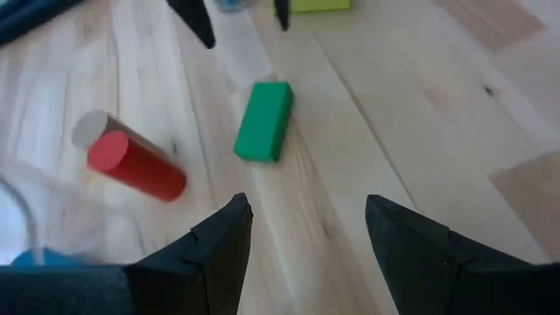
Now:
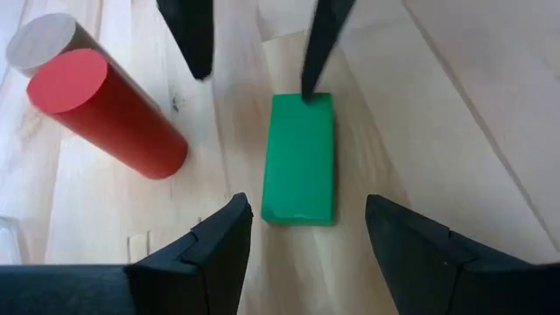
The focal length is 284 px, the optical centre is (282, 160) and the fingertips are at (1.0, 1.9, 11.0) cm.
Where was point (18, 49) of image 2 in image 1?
[76, 133]
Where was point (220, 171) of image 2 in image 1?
[208, 190]
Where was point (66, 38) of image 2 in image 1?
[103, 125]
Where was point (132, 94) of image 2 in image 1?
[146, 152]
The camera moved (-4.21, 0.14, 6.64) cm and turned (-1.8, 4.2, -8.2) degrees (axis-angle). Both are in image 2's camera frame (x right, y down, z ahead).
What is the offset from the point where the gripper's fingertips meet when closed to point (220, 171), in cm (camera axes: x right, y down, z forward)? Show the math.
Same point in image 1: (208, 190)
Lens distortion: small
Corrected for the turn = (208, 190) rotated by (1.8, -4.2, 8.2) degrees = (183, 169)
Shift in x = 183 - 220 = -37 px
Pixels from centre = 183 - 282 = -99 px
Depth = (focal length * move right - pixels from centre * move ahead) / shift = (284 * (-4.21) - (-99) * 6.64) / (-37) = (-1195.64 - (-657.36)) / (-37) = -538.28 / (-37) = 14.5 cm
Right of the camera = (x - centre x) * depth / focal length = (220 - 282) * 14.5 / 284 = -3.2 cm
Down from the camera = (y - centre y) * depth / focal length = (171 - 160) * 14.5 / 284 = 0.6 cm
From the fingertips = (right, down, depth) - fingertips = (-3.2, 0.6, 14.5) - (1.0, 1.9, 11.0) = (-4.2, -1.3, 3.5) cm
Would the fingertips close on that exact spot? no
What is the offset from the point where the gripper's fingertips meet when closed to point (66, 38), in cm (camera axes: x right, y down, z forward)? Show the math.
Same point in image 1: (103, 125)
Lens distortion: small
Corrected for the turn = (103, 125) rotated by (1.8, -4.2, 8.2) degrees = (79, 86)
Shift in y = 86 - 38 = 48 px
Pixels from centre = 86 - 160 = -74 px
Depth = (focal length * move down - pixels from centre * move ahead) / shift = (284 * 0.14 - (-74) * 6.64) / 48 = (39.76 - (-491.36)) / 48 = 531.12 / 48 = 11.1 cm
Right of the camera ≈ -8.6 cm
Down from the camera ≈ -4.8 cm
From the fingertips = (right, down, depth) - fingertips = (-8.6, -4.8, 11.1) - (1.0, 1.9, 11.0) = (-9.6, -6.7, 0.1) cm
Would the fingertips close on that exact spot? no
